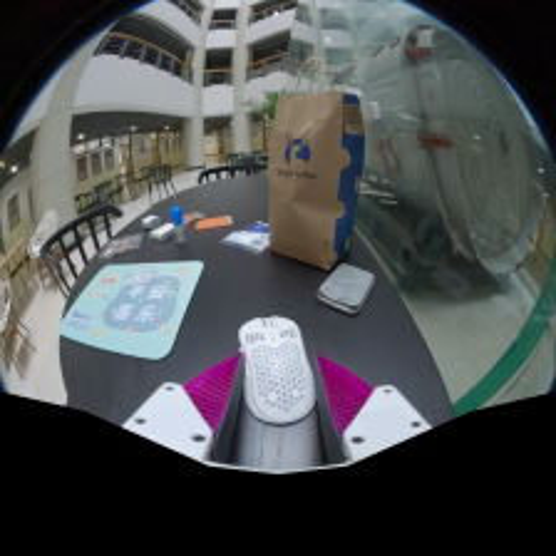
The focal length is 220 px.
How far would I have to move to get from the spot at pixel (239, 299) to the spot at pixel (150, 299) in a straight line?
(1) 144 mm
(2) 594 mm
(3) 293 mm
(4) 71 mm
1
Of the spot at pixel (160, 336) and the spot at pixel (323, 239), which sits deeper in the scene?
(1) the spot at pixel (323, 239)
(2) the spot at pixel (160, 336)
1
Tell me the distance from the camera to the spot at pixel (150, 299).
(1) 77 mm
(2) 294 mm
(3) 189 mm
(4) 121 mm
2
depth of the spot at pixel (224, 172)
(1) 1611 mm
(2) 848 mm
(3) 235 mm
(4) 447 mm
1
Quick one: the spot at pixel (177, 254) nearer the lens than the spot at pixel (336, 274)?
(1) No
(2) Yes
1
Find the depth of the spot at pixel (239, 299).
(1) 518 mm
(2) 888 mm
(3) 176 mm
(4) 302 mm
4
Now find how far the spot at pixel (336, 274) is from the spot at pixel (177, 254).
(1) 1931 mm
(2) 1051 mm
(3) 311 mm
(4) 572 mm
3
